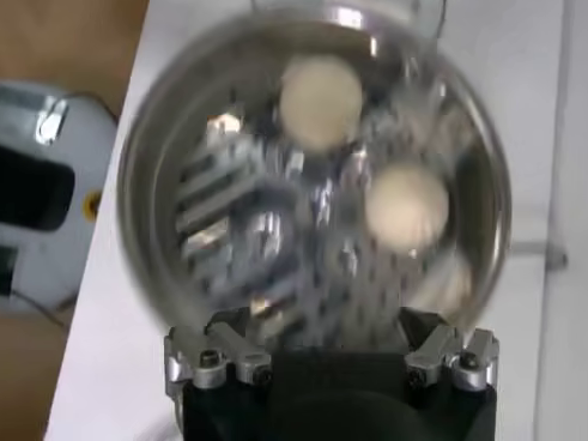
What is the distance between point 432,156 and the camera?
0.361 m

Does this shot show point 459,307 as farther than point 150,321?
No

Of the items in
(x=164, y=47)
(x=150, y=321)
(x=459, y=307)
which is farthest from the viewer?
(x=164, y=47)

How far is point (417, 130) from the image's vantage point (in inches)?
14.67

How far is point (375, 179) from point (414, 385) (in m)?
0.233

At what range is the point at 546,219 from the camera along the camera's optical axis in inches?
21.05

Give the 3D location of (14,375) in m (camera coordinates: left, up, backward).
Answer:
(0.799, -0.444, -1.151)

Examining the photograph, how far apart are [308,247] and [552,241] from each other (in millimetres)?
381

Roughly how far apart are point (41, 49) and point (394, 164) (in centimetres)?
138.5

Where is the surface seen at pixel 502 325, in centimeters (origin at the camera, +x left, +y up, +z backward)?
(-27.3, -13.7, -50.6)

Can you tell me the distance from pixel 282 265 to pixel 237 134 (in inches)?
4.91

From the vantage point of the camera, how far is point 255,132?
36.5cm

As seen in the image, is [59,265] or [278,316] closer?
[278,316]

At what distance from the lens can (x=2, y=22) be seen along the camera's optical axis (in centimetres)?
129.3

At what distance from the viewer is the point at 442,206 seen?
0.334 metres

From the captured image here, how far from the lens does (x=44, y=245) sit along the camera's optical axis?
963 millimetres

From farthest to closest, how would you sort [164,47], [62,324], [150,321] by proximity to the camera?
[62,324] > [164,47] > [150,321]

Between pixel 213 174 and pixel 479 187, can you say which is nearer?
pixel 479 187

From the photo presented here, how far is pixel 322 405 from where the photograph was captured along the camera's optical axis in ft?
0.434

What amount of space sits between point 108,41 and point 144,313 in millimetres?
1159

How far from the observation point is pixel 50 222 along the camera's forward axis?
3.137 ft

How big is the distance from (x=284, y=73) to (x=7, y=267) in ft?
3.025

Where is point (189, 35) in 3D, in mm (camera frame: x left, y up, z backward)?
(136, 243, -527)
